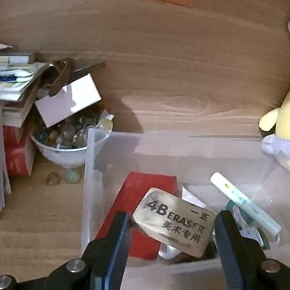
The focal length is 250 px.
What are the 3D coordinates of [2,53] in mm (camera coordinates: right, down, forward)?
(-181, -114, 264)

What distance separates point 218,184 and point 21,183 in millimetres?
245

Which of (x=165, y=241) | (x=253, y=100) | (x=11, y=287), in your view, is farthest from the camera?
(x=253, y=100)

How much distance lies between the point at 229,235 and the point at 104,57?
299 mm

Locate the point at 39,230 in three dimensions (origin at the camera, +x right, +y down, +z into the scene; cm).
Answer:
(-11.5, 8.9, 24.3)

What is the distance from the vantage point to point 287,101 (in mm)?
379

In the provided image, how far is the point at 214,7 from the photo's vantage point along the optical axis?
0.310 m

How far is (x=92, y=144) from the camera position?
0.810 ft

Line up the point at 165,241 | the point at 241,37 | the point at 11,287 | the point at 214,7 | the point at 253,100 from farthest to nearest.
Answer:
the point at 253,100
the point at 241,37
the point at 214,7
the point at 165,241
the point at 11,287

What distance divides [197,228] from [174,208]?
1.6 centimetres

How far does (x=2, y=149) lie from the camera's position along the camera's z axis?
0.247 m

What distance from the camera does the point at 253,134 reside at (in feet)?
1.514

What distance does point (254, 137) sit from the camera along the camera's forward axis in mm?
467

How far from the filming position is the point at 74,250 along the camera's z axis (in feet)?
0.763

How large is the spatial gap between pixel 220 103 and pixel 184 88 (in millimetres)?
74

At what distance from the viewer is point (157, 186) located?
265 mm

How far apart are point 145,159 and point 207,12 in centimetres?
22.1

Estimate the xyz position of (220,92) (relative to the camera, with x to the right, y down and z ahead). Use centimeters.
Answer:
(12.2, -8.7, 39.6)

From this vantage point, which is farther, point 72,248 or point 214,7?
point 214,7

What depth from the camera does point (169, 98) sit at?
38.7 centimetres

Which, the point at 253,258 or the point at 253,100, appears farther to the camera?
the point at 253,100

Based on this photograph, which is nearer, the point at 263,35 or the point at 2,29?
the point at 2,29

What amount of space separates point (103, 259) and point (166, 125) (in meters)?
0.344
